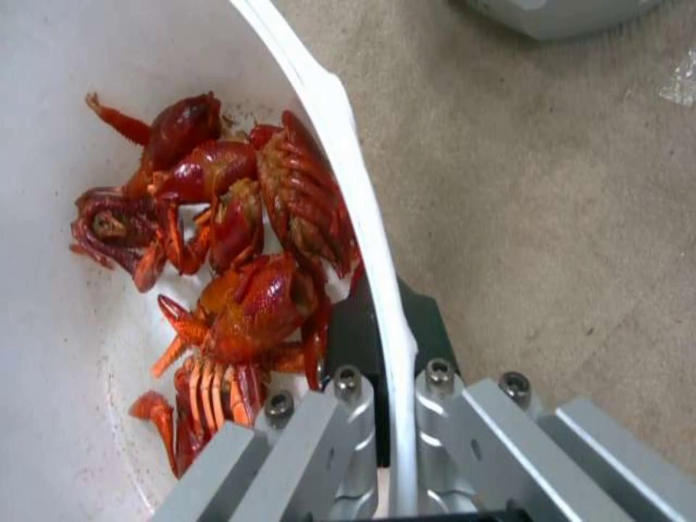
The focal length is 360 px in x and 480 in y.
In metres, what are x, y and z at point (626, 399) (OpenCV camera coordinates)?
(0.480, 0.176, 0.608)

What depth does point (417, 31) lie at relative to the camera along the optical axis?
70.0cm

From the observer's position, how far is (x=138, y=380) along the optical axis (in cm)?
20.0

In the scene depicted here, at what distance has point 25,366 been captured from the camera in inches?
7.15

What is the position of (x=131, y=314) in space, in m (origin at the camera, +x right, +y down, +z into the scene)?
(-0.122, 0.022, 0.200)

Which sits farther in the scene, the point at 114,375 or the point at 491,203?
the point at 491,203

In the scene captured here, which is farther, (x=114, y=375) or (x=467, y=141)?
(x=467, y=141)

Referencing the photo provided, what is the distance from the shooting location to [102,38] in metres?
0.159

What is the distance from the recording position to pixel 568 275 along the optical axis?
62.0 cm

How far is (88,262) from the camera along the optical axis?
0.193m

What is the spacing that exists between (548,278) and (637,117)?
0.236 metres

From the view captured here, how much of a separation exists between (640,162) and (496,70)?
0.848 ft

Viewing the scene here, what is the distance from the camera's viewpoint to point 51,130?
0.563 feet

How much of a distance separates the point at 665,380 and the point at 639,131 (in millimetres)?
311

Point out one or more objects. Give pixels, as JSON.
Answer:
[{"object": "white container", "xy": [340, 122]}]

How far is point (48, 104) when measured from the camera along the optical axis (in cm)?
16.7

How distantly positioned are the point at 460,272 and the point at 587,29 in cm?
36.2
